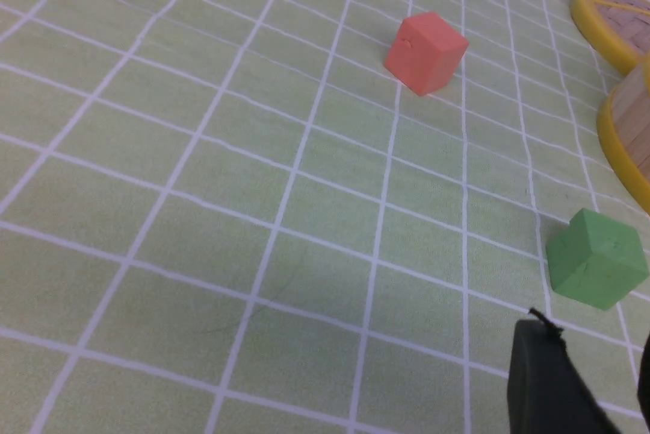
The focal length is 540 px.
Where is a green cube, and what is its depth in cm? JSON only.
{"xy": [597, 263], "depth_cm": 27.6}
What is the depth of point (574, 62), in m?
0.51
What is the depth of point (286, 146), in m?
0.28
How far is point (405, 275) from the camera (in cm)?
25.9
